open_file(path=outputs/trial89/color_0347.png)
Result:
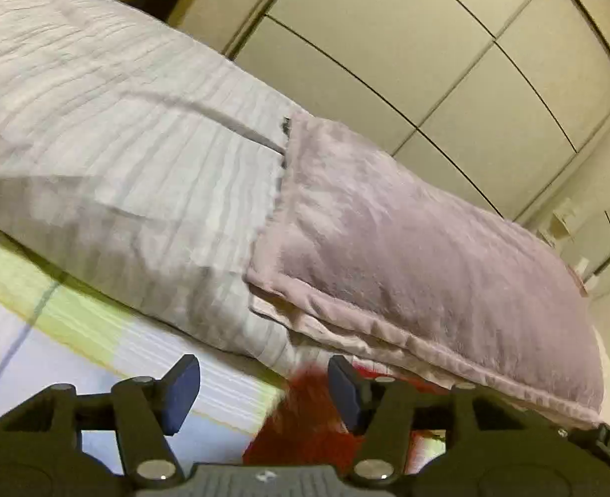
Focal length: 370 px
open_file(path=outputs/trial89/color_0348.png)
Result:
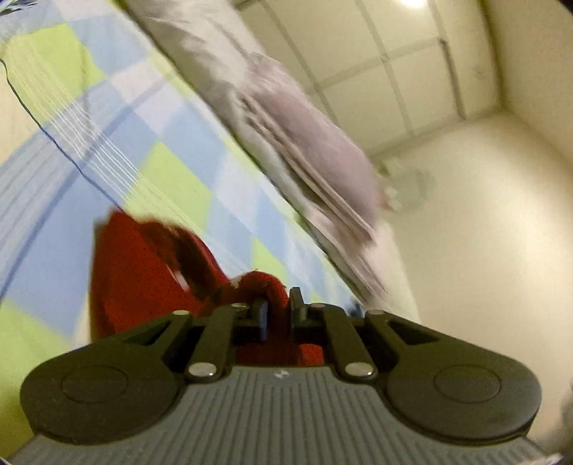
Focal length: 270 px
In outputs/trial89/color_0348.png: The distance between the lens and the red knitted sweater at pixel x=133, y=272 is 23.9 centimeters.
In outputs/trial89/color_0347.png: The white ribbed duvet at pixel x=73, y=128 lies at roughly 30.4 centimeters from the camera.
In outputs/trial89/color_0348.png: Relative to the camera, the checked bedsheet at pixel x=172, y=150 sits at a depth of 39.2 centimeters.
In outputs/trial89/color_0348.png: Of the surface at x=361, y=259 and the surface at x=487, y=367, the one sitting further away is the surface at x=361, y=259.
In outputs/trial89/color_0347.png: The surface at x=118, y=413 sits 7.4 centimeters from the camera.
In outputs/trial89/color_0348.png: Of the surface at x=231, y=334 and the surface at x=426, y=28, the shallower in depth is the surface at x=231, y=334.
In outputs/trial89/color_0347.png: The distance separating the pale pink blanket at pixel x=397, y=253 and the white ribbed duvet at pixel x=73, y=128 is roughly 37.1 centimeters.
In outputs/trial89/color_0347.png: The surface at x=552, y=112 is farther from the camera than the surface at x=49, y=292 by 132.3 centimeters.
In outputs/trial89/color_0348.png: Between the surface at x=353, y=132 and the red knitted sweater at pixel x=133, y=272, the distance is 240.1 centimeters.
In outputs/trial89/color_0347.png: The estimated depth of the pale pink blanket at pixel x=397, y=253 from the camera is 41.5 centimeters.
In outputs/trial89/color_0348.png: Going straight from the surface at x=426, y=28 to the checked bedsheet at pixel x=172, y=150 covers 240.1 centimeters.
